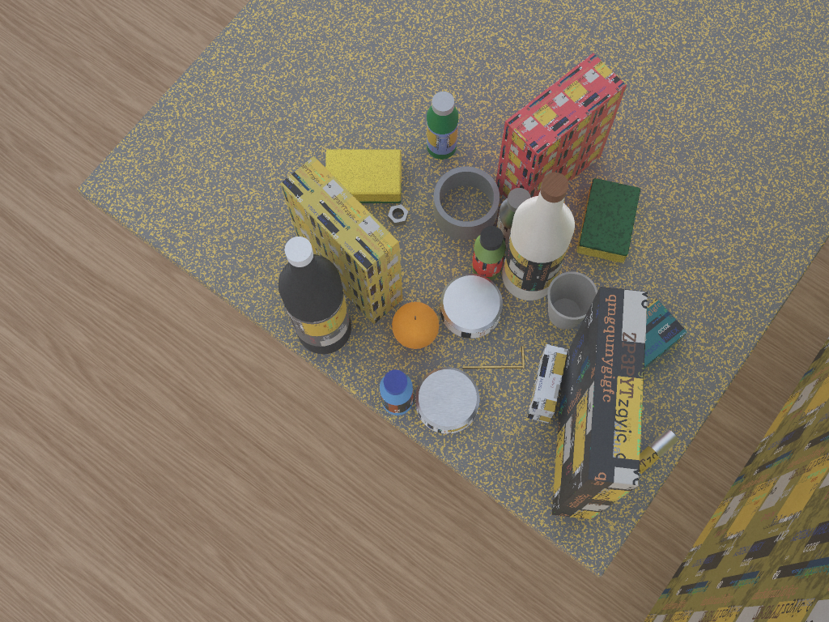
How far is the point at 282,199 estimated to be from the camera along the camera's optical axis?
57.95 inches

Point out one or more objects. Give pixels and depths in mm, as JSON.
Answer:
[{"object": "box", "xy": [601, 406], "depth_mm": 1056}]

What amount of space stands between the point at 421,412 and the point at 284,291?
10.19 inches

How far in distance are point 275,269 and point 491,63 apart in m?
0.453

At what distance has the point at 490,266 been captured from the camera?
1.375 metres

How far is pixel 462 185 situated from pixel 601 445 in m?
0.549

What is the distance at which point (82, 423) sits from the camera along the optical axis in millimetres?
2146

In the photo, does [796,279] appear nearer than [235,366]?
Yes

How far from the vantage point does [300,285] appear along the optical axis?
1.188m

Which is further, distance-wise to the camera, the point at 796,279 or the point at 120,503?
the point at 120,503

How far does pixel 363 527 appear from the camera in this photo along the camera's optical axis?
6.810 feet

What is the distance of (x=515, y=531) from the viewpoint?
81.50 inches

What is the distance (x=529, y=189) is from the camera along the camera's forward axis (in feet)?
4.478

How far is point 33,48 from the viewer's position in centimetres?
242.3

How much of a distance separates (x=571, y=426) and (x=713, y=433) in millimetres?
1010

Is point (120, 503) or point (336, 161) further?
point (120, 503)

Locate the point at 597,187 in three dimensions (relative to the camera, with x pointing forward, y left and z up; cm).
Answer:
(143.6, -25.8, 17.4)

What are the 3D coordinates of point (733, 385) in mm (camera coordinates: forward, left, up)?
(2158, -673, -157)
